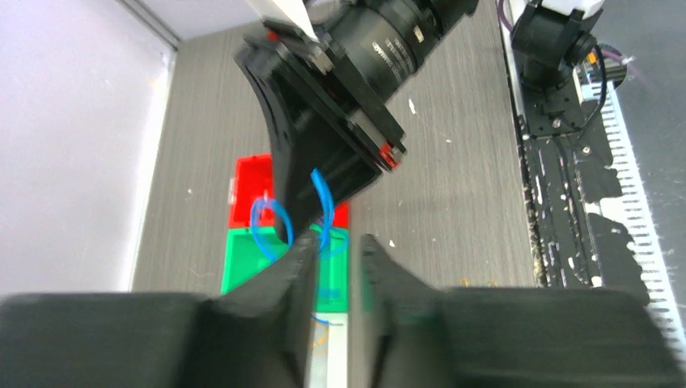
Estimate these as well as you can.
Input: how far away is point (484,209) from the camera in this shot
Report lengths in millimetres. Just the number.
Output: 504
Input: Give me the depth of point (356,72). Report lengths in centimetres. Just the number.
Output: 17.0
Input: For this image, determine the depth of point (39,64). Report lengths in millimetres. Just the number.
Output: 579
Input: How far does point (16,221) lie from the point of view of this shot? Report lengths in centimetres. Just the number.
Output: 53.0
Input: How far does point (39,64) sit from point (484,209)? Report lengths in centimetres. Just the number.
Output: 75.6
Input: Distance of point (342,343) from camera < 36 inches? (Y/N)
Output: Y
